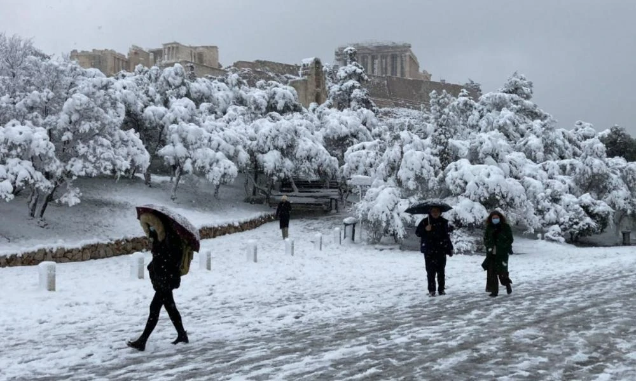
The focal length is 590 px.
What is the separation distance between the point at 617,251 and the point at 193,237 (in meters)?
22.3

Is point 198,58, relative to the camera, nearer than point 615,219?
No

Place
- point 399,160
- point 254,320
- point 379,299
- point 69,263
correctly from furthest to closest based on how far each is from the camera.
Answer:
point 399,160
point 69,263
point 379,299
point 254,320

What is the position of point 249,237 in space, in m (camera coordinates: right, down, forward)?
(-2.89, 1.98, 24.95)

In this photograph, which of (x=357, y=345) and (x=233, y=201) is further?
(x=233, y=201)

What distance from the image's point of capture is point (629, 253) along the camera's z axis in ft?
76.8

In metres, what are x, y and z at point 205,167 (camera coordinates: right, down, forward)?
(-5.29, -1.09, 27.64)

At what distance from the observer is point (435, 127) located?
2498cm

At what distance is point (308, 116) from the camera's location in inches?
1506

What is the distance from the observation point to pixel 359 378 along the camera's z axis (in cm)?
530

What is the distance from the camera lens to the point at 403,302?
10.4 m

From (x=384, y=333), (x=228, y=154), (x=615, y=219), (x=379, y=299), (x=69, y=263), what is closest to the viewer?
(x=384, y=333)

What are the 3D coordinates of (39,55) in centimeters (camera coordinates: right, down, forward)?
(-1024, -497, 2169)

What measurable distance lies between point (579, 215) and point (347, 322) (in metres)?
23.8

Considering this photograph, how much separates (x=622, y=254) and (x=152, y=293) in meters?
18.8

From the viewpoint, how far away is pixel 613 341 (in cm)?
686

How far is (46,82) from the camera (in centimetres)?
1920

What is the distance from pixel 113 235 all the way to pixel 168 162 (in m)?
8.01

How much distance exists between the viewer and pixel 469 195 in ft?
72.0

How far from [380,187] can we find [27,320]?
16.2m

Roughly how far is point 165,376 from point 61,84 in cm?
1648

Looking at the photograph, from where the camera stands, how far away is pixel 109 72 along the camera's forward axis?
72812 millimetres

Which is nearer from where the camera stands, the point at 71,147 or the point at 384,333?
the point at 384,333
